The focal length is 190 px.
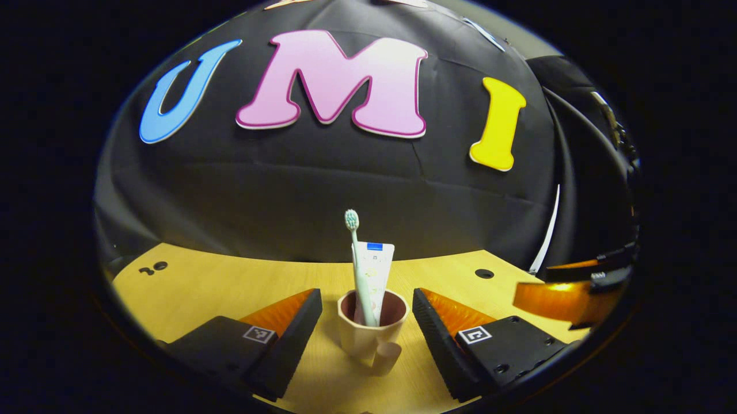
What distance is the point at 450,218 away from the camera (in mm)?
426

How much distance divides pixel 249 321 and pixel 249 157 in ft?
1.02

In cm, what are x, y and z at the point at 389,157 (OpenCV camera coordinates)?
(4.3, -11.7, 34.8)

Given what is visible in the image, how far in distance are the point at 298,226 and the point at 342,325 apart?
0.26 m

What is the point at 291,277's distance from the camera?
1.086 feet

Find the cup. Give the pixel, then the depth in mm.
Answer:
(371,329), 144 mm

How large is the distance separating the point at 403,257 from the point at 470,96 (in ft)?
1.66

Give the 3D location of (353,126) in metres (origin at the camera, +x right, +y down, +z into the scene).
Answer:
(-0.027, -0.177, 0.310)

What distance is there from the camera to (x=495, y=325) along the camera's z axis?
6.4 cm

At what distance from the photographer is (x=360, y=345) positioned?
154mm

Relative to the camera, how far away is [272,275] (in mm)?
324

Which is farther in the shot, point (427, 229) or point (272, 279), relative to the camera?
point (427, 229)

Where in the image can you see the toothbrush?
(358,265)

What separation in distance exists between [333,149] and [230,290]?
1.193 ft

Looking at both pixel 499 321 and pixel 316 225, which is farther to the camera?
pixel 316 225

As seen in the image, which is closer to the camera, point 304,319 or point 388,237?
point 304,319

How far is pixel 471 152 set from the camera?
1.230ft

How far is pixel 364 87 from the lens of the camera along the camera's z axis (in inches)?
11.05

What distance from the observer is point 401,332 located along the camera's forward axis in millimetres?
216
